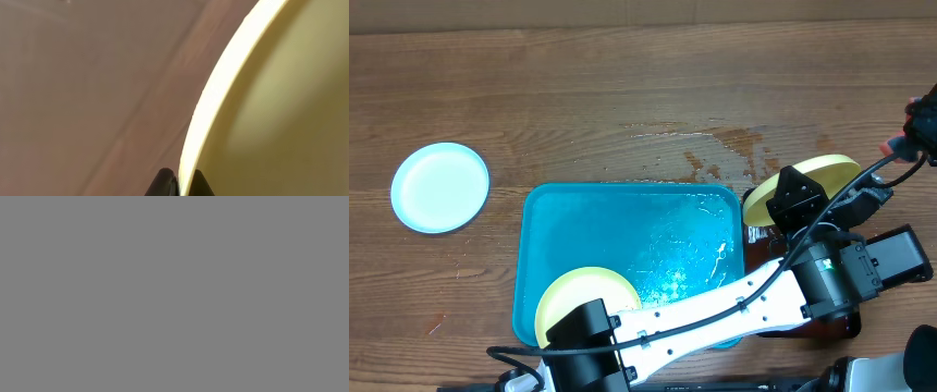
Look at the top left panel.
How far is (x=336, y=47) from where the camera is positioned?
0.10 metres

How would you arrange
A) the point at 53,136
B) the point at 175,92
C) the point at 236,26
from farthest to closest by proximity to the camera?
the point at 53,136
the point at 175,92
the point at 236,26

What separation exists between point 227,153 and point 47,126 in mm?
699

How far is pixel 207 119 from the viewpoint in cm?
8.3

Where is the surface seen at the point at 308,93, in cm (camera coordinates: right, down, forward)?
(4.5, -0.1, 10.6)

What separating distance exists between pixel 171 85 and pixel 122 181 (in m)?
0.25

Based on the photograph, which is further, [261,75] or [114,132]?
[114,132]

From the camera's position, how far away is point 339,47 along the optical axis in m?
0.10

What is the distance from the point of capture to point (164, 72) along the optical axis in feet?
2.22

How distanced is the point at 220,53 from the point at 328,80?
0.43 meters

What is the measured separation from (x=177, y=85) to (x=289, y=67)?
20.67 inches

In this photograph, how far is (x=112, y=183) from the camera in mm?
765

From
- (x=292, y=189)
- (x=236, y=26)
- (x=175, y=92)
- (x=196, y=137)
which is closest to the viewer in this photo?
(x=196, y=137)

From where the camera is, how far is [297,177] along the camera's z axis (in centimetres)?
11.8

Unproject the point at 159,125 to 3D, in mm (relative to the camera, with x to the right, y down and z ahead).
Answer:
(-30, 54, 645)

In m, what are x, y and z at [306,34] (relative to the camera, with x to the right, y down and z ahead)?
(0.040, -0.019, 0.096)

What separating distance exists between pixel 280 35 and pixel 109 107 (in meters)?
0.67

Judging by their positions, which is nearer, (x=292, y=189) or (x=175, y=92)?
(x=292, y=189)

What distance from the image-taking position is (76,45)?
60.6 cm

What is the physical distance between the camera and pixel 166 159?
0.60m

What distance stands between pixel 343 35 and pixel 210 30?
47.8 centimetres

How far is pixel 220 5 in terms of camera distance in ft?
1.83
